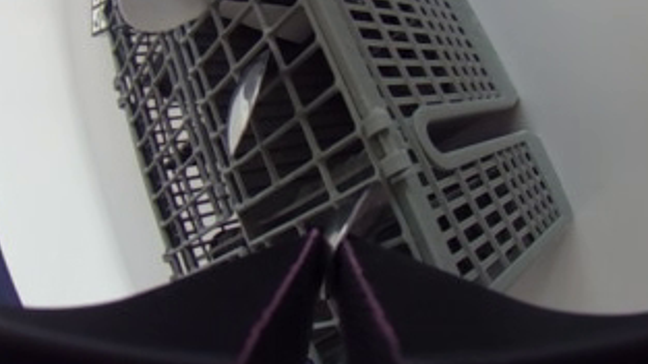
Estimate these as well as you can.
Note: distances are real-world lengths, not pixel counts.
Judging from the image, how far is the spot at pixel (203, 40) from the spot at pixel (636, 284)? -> approximately 21.8cm
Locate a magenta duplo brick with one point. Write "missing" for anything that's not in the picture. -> missing
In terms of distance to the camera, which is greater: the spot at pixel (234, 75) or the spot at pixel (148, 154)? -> the spot at pixel (148, 154)
